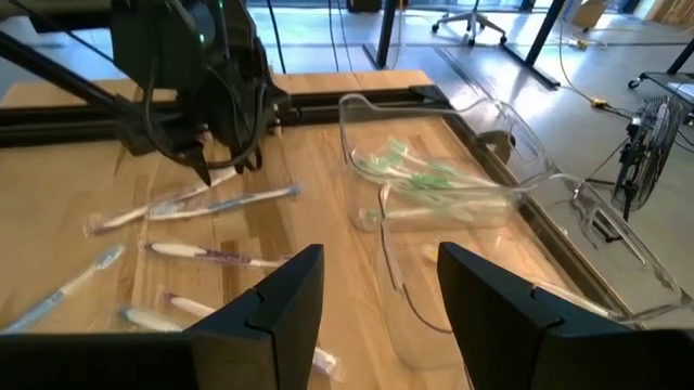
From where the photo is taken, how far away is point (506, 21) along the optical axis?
3510 millimetres

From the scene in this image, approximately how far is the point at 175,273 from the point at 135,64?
21.7 centimetres

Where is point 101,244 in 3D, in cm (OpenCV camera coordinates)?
(-28.2, 5.6, 38.8)

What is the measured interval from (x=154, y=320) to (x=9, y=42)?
0.368 meters

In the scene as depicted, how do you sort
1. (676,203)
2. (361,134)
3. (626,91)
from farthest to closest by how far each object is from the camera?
(626,91) > (676,203) > (361,134)

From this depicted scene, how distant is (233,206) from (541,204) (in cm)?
41.3

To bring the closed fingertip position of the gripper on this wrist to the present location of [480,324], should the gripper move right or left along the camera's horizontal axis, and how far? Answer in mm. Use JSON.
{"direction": "right", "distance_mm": 18}

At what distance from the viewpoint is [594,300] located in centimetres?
40.0

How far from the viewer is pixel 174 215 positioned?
0.424 metres

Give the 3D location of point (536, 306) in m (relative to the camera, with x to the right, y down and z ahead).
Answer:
(0.034, 0.021, 0.065)

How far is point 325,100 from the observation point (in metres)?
0.629

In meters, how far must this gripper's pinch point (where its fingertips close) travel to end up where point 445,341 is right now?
0.290

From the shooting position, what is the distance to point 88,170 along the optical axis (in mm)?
465

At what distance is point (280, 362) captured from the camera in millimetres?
61

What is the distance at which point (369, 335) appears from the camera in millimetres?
351

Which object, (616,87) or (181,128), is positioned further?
(616,87)

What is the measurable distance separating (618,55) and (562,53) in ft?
2.080

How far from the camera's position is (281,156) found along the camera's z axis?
0.531 metres

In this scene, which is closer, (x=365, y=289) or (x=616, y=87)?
(x=365, y=289)

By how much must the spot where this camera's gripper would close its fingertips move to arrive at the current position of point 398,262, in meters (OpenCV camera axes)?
(0.042, 0.063, 0.309)

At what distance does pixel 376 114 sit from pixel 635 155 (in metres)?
1.536

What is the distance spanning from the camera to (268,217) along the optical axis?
44.5 centimetres

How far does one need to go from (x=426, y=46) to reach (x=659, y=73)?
199.6 centimetres

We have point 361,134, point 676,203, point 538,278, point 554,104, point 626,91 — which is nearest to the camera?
point 538,278

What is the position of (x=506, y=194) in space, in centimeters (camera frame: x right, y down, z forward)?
(20.4, 0.0, 46.7)

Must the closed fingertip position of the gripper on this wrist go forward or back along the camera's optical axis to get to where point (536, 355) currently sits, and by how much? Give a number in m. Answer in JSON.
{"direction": "back", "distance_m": 0.050}

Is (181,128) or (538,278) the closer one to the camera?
(181,128)
